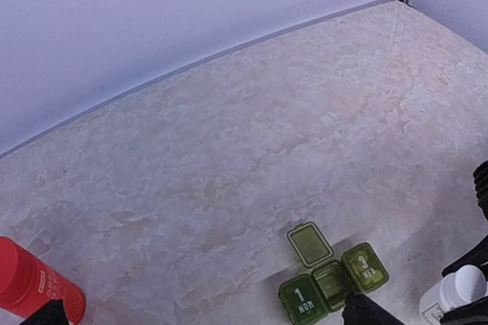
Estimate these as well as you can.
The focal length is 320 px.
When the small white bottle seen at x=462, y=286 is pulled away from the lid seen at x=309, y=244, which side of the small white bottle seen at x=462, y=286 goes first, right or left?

right

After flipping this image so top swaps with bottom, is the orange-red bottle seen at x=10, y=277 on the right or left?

left

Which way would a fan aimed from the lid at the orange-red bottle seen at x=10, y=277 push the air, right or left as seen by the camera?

left

